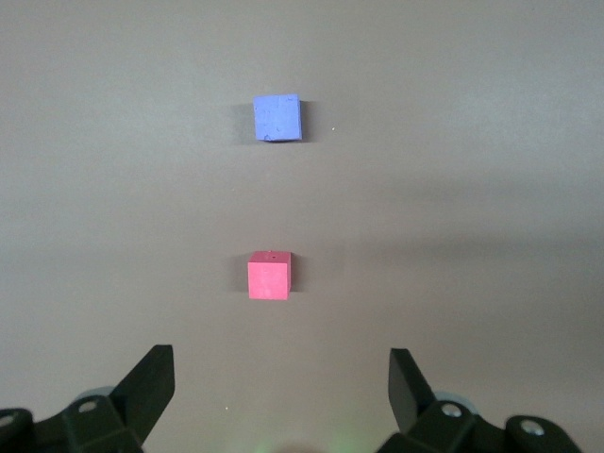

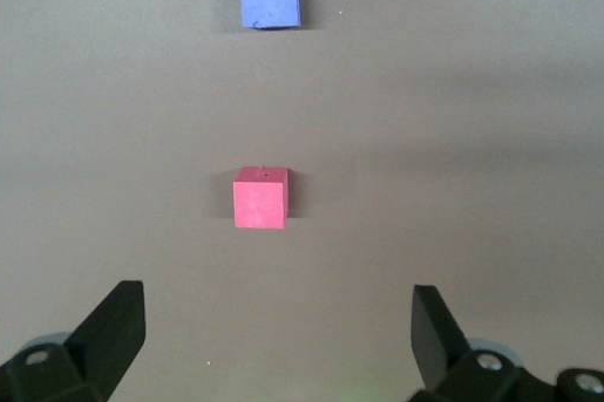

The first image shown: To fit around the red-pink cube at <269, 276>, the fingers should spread 0.066 m.
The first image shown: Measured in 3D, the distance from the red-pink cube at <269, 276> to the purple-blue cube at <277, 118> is 0.229 m.
